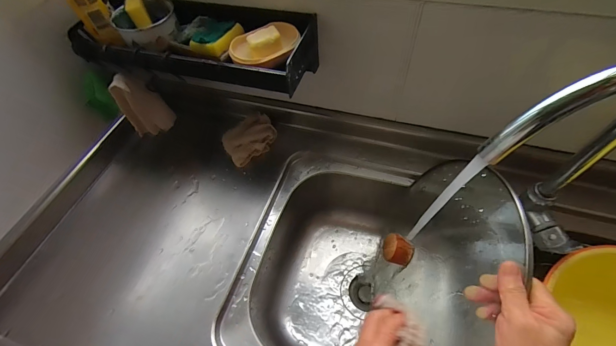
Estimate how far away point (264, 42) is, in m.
0.44
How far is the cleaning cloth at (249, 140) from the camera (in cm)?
65.6
